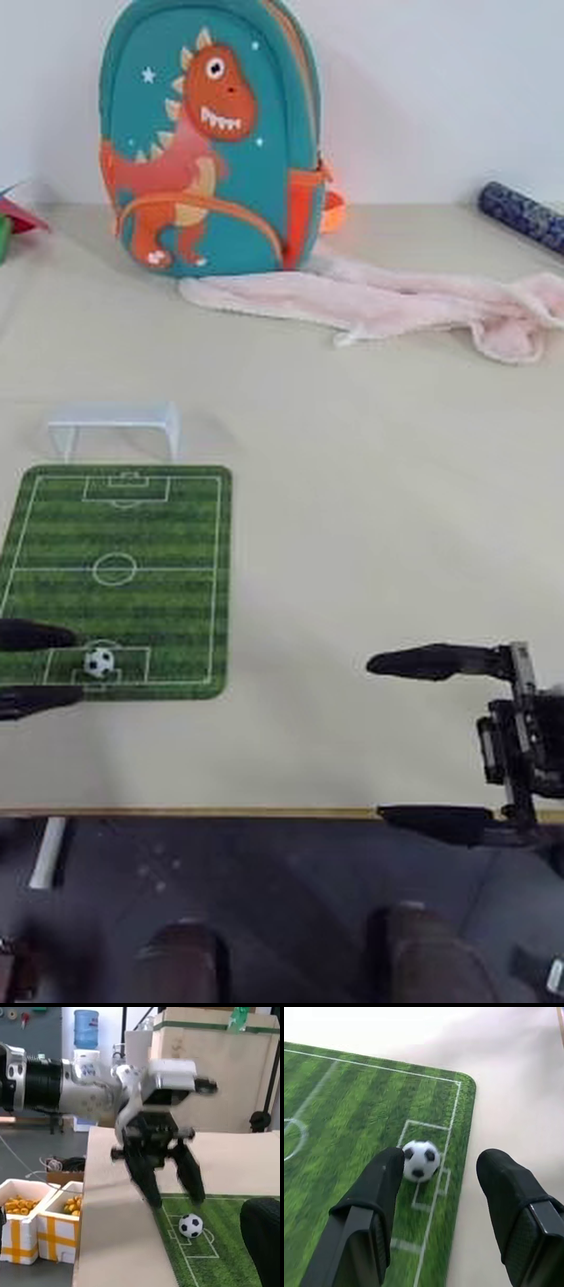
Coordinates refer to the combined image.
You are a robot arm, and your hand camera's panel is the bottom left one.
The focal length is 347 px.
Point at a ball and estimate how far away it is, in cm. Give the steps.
Pixel: (191, 1225)
Edges: (191, 1213), (191, 1238)
Apparent span = 1238 − 1213 = 25 px
Actual span ≈ 2.2 cm
Depth = focal length × actual span ÷ apparent span = 347 × 2.2 ÷ 25 = 30.5 cm
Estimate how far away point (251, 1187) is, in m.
0.45
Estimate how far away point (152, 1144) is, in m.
0.35
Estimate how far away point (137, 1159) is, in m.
0.34
